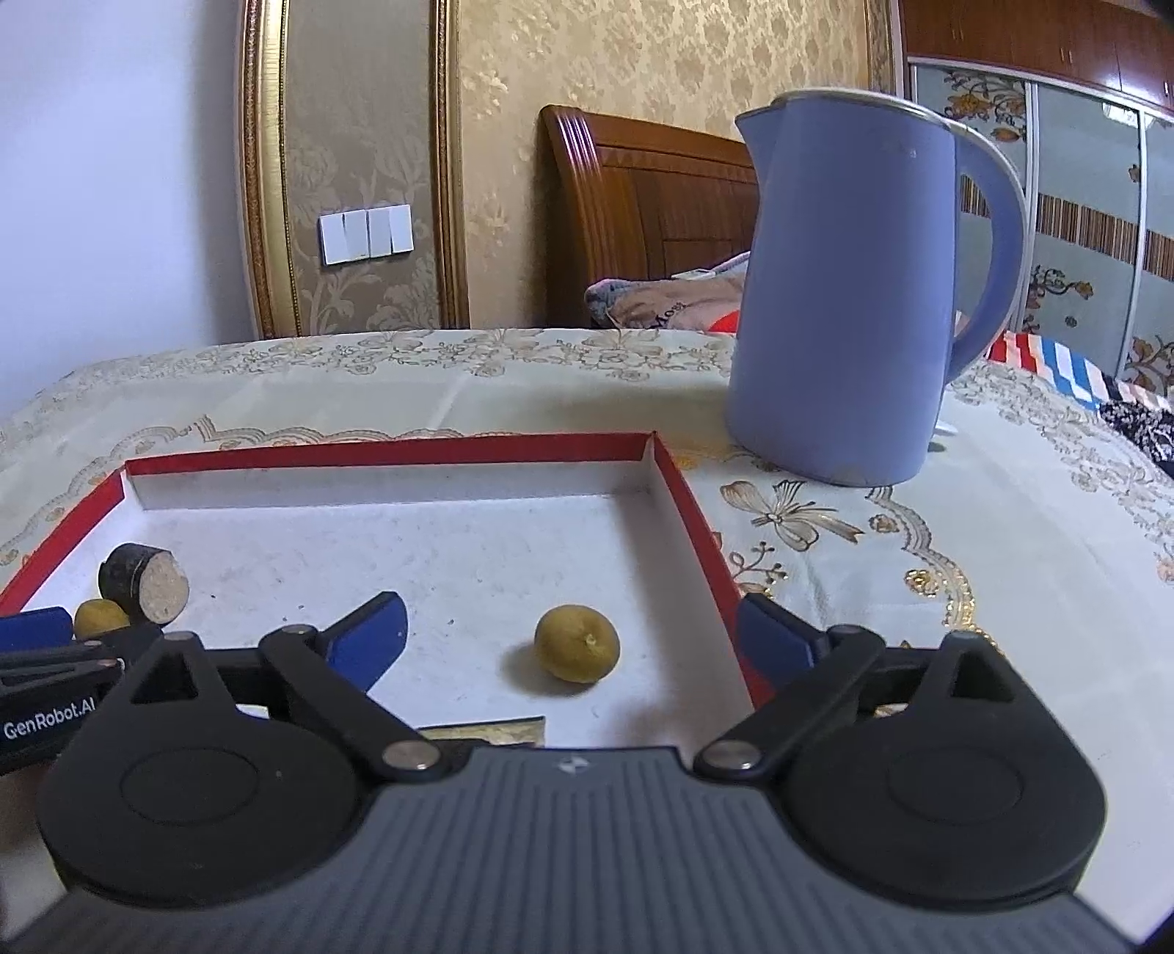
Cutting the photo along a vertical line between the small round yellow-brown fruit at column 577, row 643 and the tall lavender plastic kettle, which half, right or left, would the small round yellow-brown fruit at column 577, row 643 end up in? left
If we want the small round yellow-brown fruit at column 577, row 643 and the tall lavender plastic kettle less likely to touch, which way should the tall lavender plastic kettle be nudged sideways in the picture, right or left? right
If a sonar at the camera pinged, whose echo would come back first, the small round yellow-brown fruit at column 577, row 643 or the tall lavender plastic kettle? the small round yellow-brown fruit
